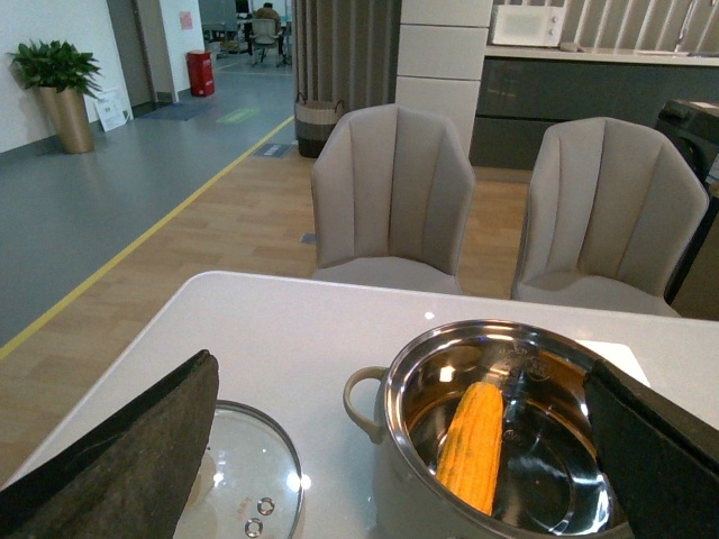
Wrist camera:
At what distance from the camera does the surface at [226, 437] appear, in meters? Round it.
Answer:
Close to 0.50 m.
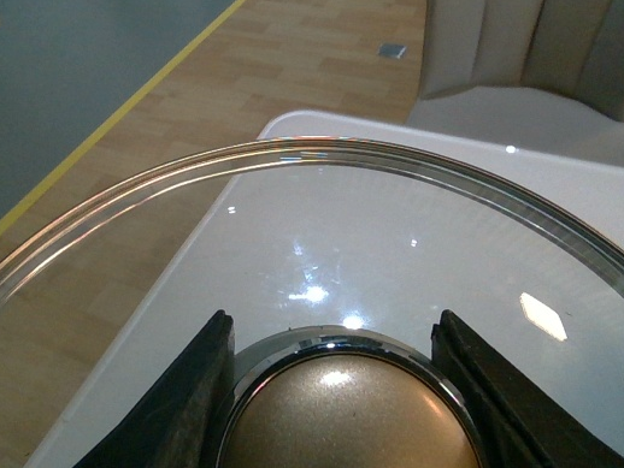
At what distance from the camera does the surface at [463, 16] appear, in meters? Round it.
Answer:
Close to 1.04 m.
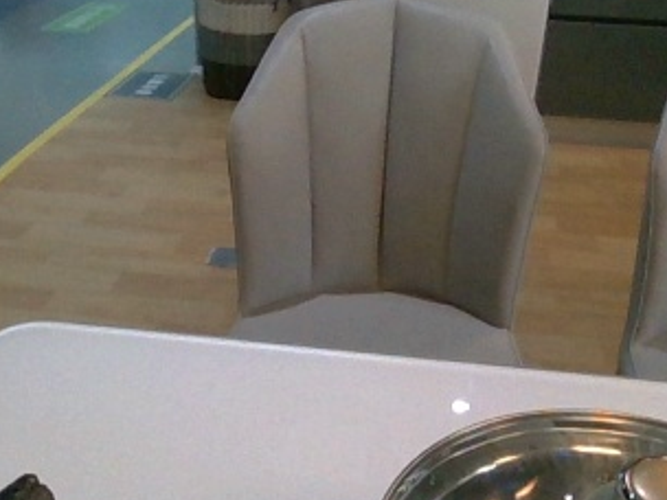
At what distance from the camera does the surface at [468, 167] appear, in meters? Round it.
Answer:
Close to 1.38 m.
